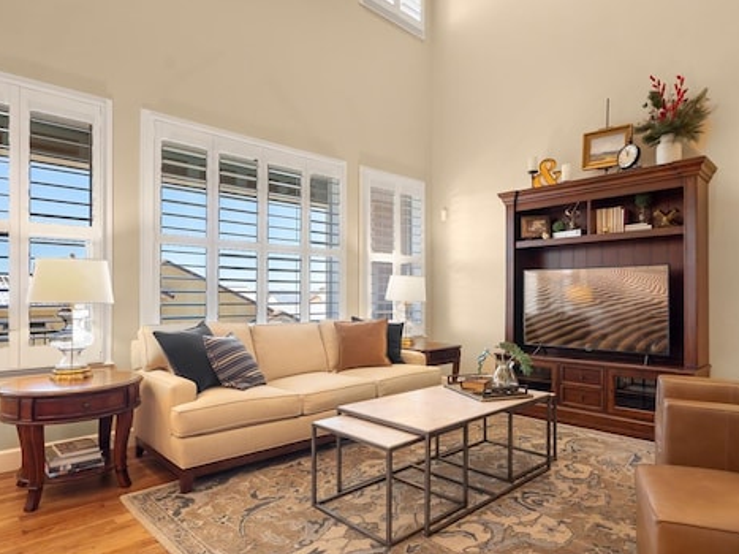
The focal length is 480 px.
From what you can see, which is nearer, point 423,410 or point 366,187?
point 423,410

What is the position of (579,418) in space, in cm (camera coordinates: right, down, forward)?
(174, 117, 386)

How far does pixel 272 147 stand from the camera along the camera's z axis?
14.2 ft

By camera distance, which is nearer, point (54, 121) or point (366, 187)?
point (54, 121)

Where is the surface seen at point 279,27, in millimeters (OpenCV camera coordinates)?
(-797, -2234, 4399)

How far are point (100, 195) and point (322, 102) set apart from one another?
7.22 feet

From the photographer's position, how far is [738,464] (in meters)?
1.76

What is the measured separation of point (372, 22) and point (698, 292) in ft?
13.3

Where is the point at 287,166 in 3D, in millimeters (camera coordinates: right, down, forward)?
(-735, -995, 4426)

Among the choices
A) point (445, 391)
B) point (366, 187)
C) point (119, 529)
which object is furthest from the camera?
point (366, 187)

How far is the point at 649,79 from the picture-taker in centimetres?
402

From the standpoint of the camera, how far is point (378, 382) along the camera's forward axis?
359 cm

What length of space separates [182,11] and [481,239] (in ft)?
11.3

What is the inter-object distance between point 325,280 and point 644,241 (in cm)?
288

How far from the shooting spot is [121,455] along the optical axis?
275cm

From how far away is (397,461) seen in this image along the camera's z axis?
3.08 metres

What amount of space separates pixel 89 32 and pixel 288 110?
5.17 feet

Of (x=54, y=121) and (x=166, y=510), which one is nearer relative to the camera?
(x=166, y=510)

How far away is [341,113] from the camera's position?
485cm

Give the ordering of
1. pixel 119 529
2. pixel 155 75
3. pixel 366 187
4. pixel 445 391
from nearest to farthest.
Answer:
pixel 119 529
pixel 445 391
pixel 155 75
pixel 366 187

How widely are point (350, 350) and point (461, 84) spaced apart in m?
3.38

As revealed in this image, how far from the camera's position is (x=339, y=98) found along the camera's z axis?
190 inches

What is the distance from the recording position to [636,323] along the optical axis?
12.3ft
